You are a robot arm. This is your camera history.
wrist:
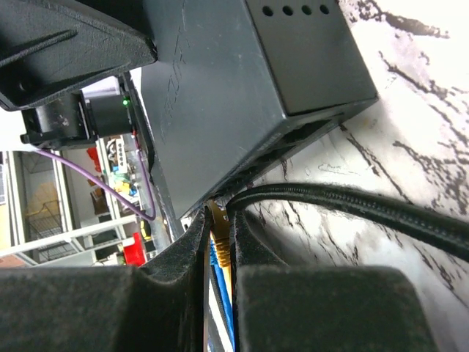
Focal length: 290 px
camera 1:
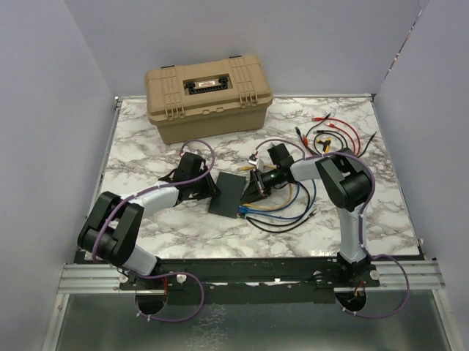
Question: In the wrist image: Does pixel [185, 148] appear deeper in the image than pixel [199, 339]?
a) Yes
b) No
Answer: a)

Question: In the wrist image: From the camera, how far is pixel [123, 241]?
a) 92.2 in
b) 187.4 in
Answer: a)

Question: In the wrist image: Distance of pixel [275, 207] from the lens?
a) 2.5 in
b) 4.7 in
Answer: b)

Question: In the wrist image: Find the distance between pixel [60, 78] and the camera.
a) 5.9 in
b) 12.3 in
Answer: a)

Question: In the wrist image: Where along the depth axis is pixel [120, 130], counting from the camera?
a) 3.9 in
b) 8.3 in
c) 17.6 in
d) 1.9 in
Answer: c)

